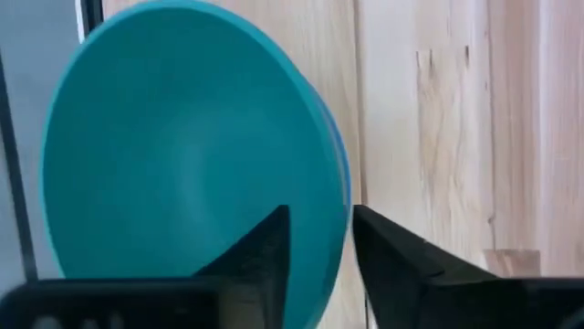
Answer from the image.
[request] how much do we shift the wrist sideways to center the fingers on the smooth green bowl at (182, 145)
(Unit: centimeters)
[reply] left 7.7 cm
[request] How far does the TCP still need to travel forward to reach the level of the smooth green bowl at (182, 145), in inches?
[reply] 2.9 in
